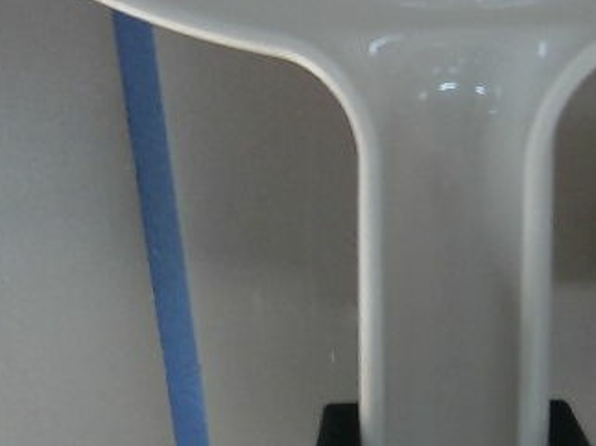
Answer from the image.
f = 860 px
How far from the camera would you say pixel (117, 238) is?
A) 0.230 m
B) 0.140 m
A
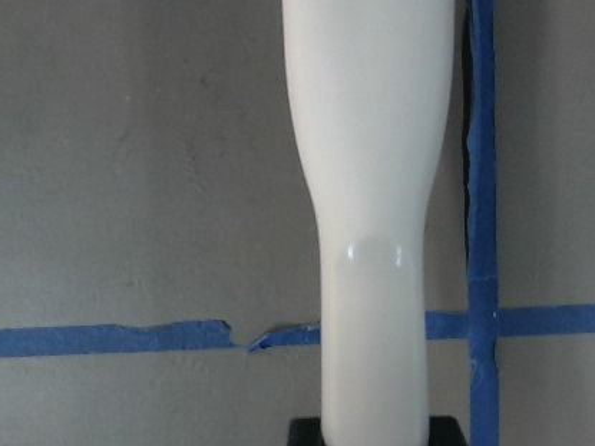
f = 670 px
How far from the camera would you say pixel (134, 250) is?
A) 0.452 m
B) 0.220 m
B
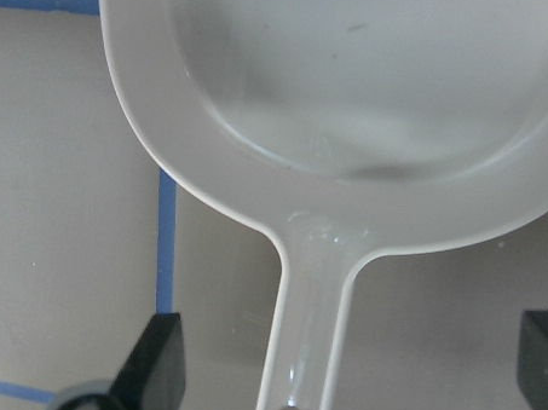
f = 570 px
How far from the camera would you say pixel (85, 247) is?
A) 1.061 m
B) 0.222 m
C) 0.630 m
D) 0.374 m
D
